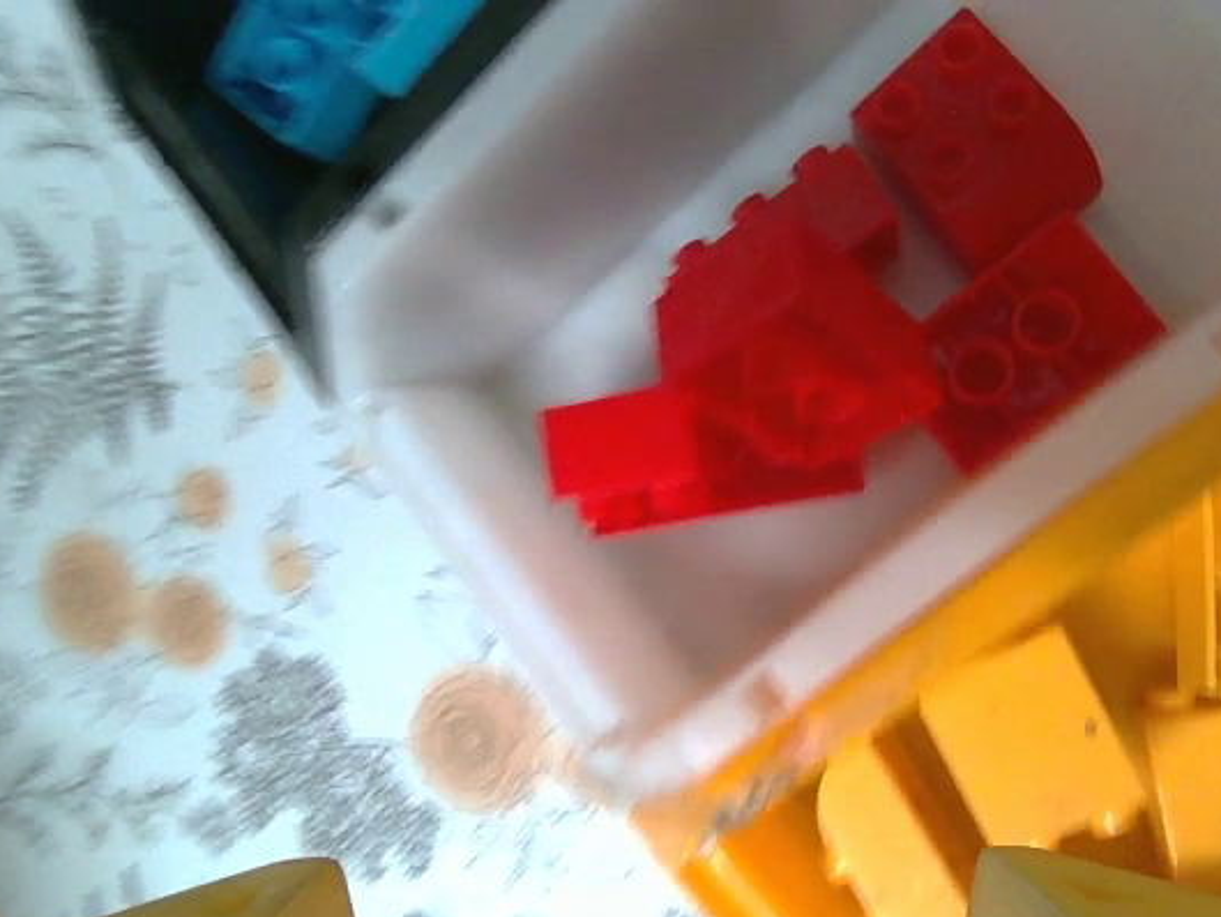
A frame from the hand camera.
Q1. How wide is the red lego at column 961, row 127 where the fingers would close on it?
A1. Roughly 4.5 centimetres.

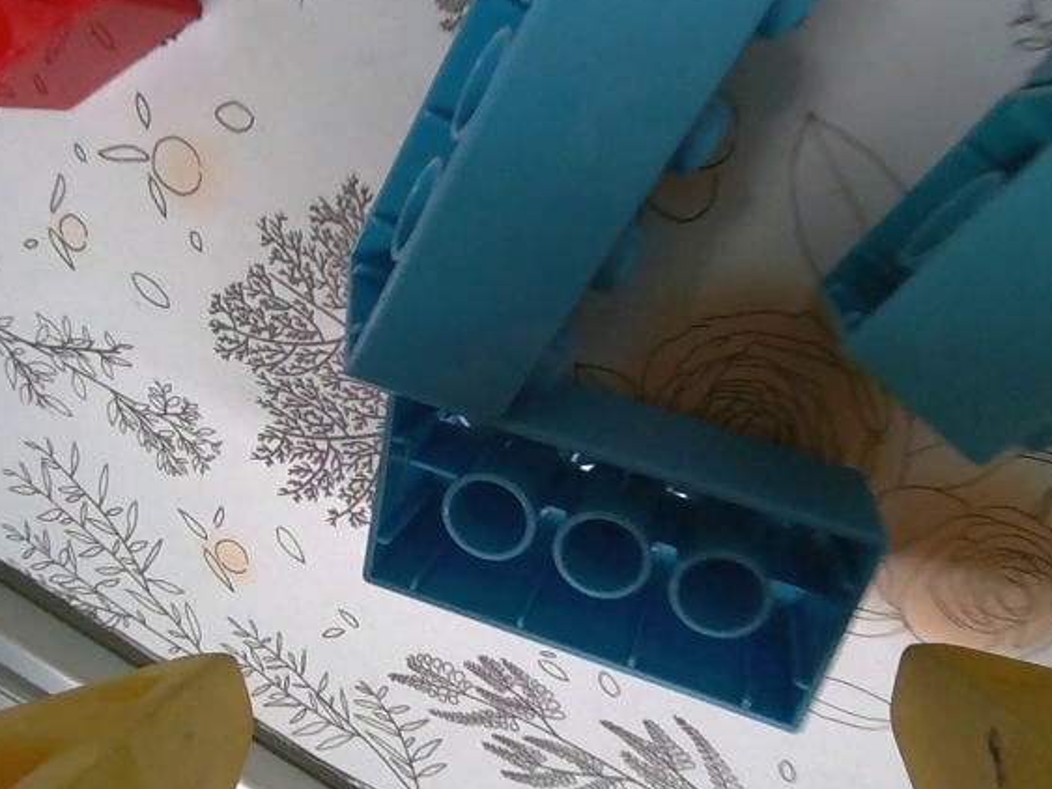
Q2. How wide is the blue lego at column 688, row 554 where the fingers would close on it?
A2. Roughly 3.5 centimetres.

